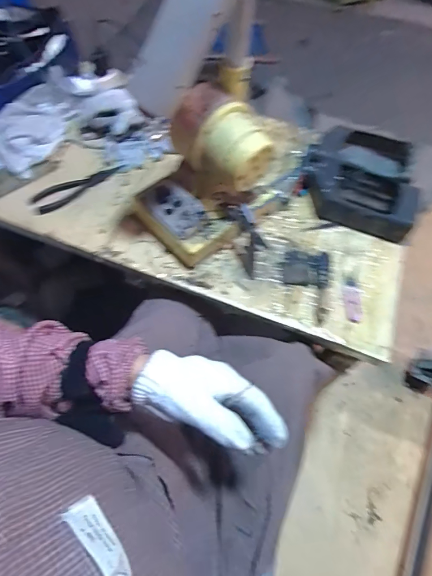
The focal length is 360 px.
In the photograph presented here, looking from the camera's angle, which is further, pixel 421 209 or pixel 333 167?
pixel 421 209

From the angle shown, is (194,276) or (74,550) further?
(194,276)

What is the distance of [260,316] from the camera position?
619mm

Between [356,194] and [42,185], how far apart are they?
63.1 centimetres

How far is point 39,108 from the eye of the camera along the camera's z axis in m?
0.744

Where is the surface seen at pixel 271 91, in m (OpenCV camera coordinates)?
(0.242, -0.866, 1.574)

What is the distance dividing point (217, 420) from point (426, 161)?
147.2cm

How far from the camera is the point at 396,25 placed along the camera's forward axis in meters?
1.884

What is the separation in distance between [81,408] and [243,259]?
389mm

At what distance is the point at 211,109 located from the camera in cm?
52.4

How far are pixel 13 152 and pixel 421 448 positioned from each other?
1.219m

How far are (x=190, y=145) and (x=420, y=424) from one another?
38.79 inches

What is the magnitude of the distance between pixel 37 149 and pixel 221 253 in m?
0.435

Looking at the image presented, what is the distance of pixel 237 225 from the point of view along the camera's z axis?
655 mm

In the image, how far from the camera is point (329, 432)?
1025mm

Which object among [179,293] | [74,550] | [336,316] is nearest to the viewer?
[74,550]

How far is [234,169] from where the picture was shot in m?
0.536

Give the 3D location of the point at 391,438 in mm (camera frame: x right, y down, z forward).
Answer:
(482, 415, 1014)

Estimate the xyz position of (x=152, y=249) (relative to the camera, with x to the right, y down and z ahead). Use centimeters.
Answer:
(-11.7, -7.1, 66.3)

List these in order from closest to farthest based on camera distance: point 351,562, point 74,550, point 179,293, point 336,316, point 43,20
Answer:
1. point 74,550
2. point 336,316
3. point 179,293
4. point 43,20
5. point 351,562

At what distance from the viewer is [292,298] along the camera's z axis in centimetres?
63.6

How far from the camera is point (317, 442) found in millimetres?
1022

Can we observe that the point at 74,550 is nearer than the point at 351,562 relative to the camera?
Yes
